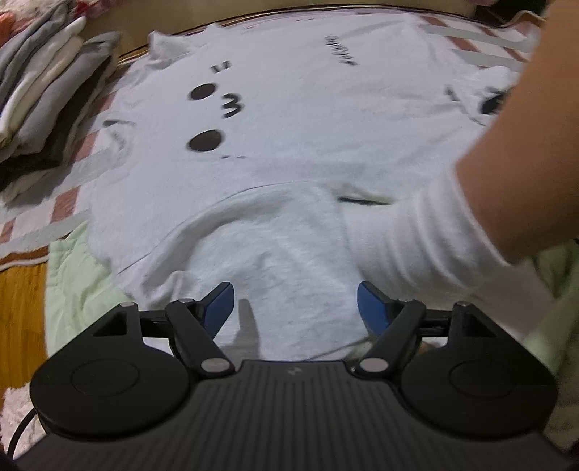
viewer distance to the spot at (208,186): 284 mm.
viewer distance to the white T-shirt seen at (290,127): 316 mm.
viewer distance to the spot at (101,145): 373 mm.
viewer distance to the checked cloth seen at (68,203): 327 mm.
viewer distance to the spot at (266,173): 283 mm.
